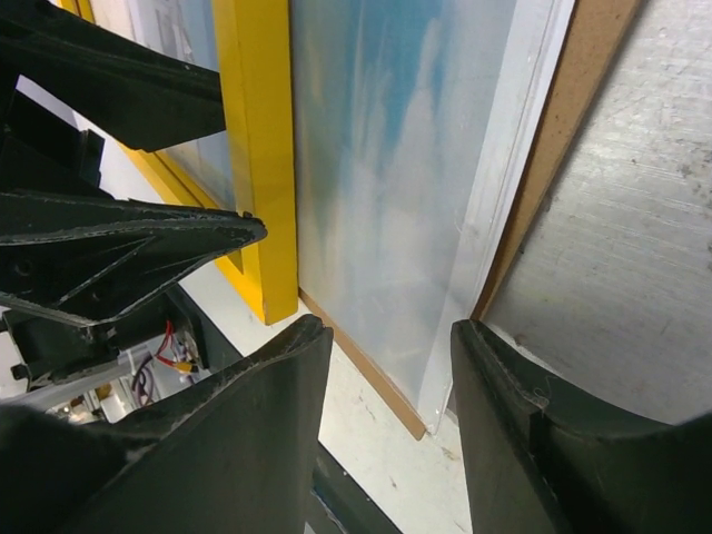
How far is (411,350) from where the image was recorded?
19.4 cm

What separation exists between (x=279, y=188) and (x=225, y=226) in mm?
42

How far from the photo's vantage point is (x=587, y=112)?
103 mm

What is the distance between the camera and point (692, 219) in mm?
93

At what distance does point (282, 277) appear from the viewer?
239 mm

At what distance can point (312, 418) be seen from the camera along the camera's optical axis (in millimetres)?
126

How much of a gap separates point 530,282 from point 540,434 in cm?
7.9

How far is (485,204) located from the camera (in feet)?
0.44

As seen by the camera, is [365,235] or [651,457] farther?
[365,235]

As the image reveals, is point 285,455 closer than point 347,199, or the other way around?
point 285,455

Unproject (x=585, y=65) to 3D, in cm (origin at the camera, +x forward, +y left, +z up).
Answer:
(9.8, -4.9, 4.3)

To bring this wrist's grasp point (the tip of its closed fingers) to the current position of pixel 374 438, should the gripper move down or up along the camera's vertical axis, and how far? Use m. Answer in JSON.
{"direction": "down", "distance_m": 0.074}

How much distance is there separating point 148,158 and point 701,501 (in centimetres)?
37.4

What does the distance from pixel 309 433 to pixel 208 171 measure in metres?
0.21

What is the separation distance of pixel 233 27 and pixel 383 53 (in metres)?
0.06

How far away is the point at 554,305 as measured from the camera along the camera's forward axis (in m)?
0.13

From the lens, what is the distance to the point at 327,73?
17.2 cm

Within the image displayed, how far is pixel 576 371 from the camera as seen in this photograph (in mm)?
131

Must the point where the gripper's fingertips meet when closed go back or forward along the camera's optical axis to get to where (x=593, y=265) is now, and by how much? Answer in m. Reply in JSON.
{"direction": "back", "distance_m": 0.034}

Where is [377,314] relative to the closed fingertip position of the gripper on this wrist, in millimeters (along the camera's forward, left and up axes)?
(54, 1, -2)

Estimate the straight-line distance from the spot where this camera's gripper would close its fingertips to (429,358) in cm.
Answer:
4.4

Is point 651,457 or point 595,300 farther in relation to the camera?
point 595,300

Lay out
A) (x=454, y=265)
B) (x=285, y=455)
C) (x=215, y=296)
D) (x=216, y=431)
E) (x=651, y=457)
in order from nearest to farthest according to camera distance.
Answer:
1. (x=651, y=457)
2. (x=216, y=431)
3. (x=285, y=455)
4. (x=454, y=265)
5. (x=215, y=296)

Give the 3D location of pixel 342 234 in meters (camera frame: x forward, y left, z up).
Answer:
(0.203, 0.005, 0.014)

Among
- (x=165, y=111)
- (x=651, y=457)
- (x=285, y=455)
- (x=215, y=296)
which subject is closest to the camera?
(x=651, y=457)

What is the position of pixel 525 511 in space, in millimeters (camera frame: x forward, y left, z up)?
(68, -25, -35)
